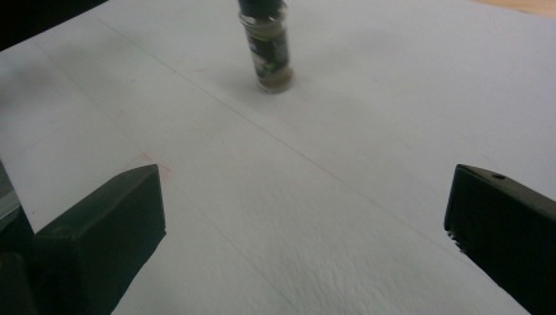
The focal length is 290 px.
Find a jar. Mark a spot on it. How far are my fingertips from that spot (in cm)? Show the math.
Where the fingertips would meet: at (300, 173), depth: about 11.2 cm
Jar: at (269, 55), depth: about 26.0 cm
Ahead = object depth - fingertip depth = 26.0 - 11.2 = 14.8 cm
Right of the fingertips: about -1.6 cm
Down from the fingertips: about -9.9 cm
Straight-line distance = sqrt(ahead^2 + right^2 + down^2) = sqrt(14.8^2 + (-1.6)^2 + (-9.9)^2) = 17.9 cm
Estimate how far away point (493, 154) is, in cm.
22.2
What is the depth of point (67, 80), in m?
0.365
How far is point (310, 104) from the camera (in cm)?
28.1
